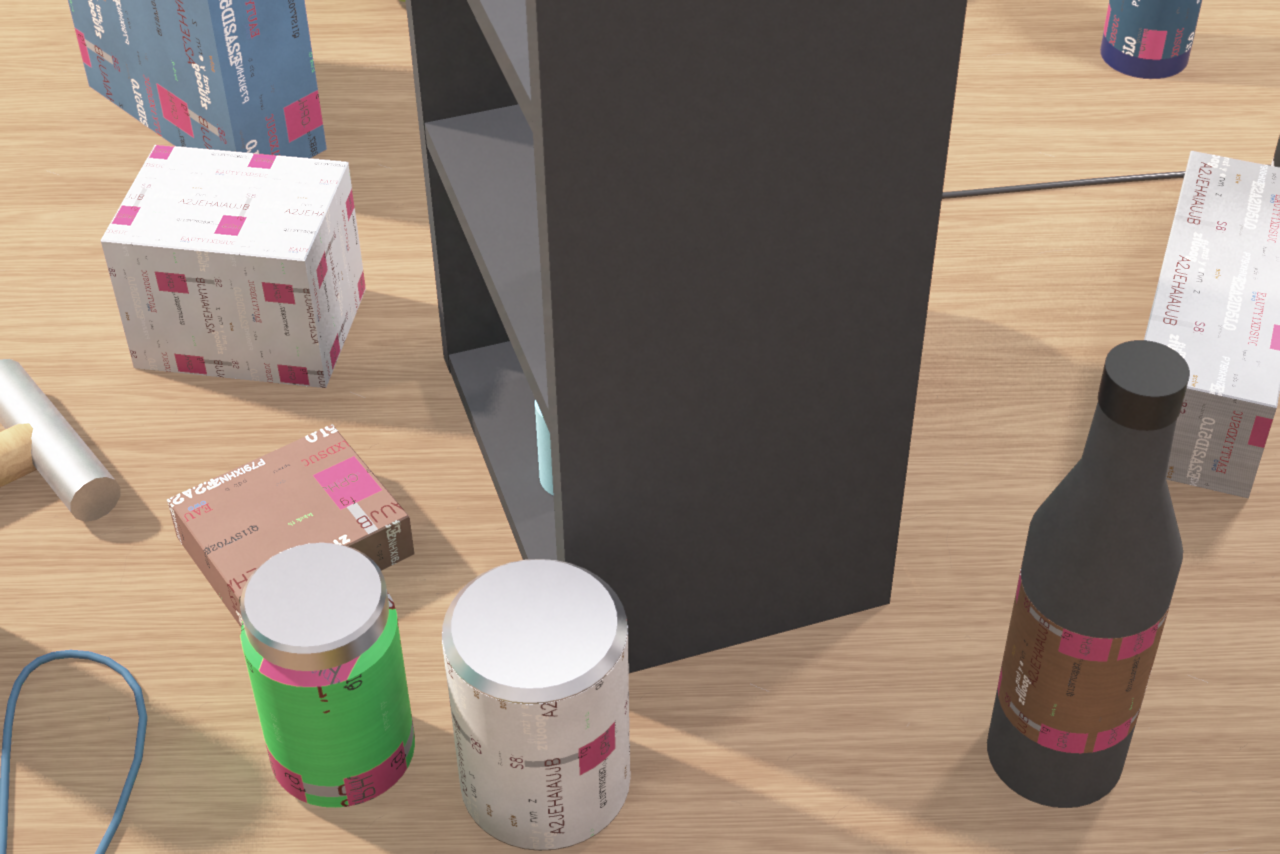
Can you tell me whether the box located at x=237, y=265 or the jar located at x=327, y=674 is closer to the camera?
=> the jar
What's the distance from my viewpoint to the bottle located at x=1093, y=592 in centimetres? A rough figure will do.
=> 73 centimetres
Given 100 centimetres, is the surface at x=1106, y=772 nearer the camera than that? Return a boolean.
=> true
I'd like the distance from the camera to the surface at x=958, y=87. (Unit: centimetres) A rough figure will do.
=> 122 centimetres
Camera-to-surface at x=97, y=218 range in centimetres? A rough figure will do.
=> 113 centimetres
